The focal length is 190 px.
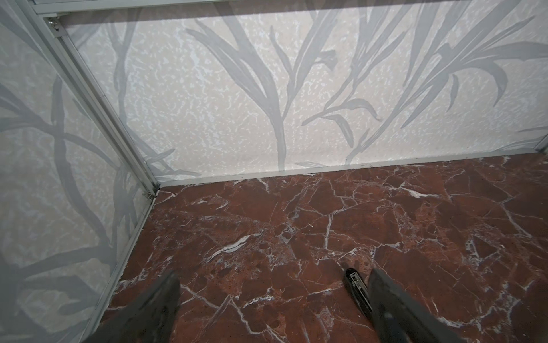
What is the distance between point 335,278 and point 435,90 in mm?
480

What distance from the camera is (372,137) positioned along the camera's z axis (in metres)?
0.544

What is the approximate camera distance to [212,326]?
0.316 meters

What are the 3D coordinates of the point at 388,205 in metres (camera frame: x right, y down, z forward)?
(0.277, 0.078, 0.463)

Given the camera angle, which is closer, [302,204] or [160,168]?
[302,204]

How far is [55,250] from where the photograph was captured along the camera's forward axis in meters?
0.329

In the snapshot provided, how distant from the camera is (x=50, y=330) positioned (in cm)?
31.1

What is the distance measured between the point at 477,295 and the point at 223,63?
611mm

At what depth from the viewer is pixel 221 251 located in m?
0.405

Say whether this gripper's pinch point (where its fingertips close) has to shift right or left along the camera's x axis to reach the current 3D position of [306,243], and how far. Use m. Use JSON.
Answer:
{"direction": "right", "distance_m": 0.071}

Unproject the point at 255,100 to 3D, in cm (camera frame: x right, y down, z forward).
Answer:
(-4.2, -15.4, 45.4)

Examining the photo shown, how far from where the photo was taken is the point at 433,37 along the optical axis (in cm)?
39.9

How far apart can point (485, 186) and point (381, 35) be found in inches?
17.52

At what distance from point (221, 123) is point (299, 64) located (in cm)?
22.3

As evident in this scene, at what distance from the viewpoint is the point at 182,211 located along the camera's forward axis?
1.583ft

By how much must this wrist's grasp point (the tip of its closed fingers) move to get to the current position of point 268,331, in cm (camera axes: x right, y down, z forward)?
(-0.7, 19.1, 21.5)

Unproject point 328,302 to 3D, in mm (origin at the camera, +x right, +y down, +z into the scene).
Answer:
(96, 212, 332)

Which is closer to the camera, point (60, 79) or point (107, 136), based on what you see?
point (60, 79)

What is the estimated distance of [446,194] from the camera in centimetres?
47.6

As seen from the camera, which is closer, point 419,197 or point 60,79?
point 60,79

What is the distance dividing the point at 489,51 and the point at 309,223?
1.746ft

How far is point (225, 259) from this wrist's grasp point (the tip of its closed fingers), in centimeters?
33.5

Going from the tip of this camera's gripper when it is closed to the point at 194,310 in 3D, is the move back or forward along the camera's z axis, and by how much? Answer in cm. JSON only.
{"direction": "forward", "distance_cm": 24.0}

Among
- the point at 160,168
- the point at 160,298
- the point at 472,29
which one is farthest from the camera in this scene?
the point at 160,168

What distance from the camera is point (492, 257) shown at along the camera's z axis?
369 millimetres

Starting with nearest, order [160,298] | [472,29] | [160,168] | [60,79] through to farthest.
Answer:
[160,298] < [60,79] < [472,29] < [160,168]

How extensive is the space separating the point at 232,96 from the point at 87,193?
35.5cm
